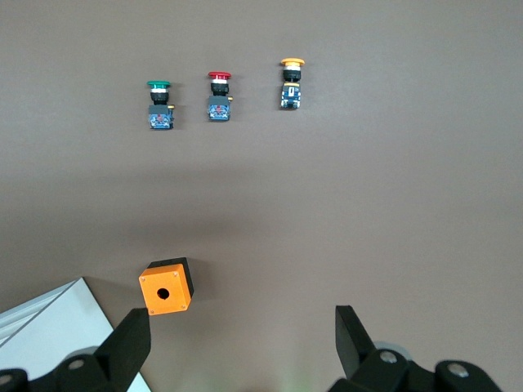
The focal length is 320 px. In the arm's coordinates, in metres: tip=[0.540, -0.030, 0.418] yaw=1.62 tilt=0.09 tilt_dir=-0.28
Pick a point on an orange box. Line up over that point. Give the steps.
Orange box: at (166, 283)
Where the gripper would land: (261, 183)
Error right in the picture ~ -0.168 m
Error up in the picture ~ -0.166 m
Picture right, in the arm's axes = (cos(yaw), sin(yaw)) = (cos(1.62), sin(1.62)) = (-0.049, 0.999)
Picture up, in the arm's axes = (-sin(yaw), cos(yaw)) = (-0.999, -0.049)
Move = error right * picture right + error up * picture up = -0.168 * (-0.049, 0.999) + (-0.166) * (-0.999, -0.049) = (0.174, -0.160) m
New position = tip + move = (0.540, -0.030) + (0.174, -0.160) = (0.714, -0.190) m
Distance to move = sqrt(0.174**2 + (-0.160)**2) = 0.236 m
Lined up before the move (within 0.02 m)? 0.236 >= 0.02, so no
